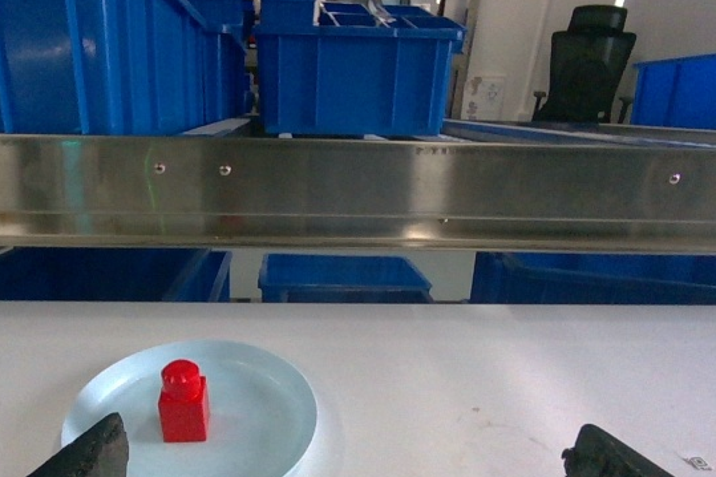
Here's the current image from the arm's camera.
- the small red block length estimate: 2.4 inches.
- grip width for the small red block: 1.4 inches.
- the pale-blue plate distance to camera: 15.1 inches.
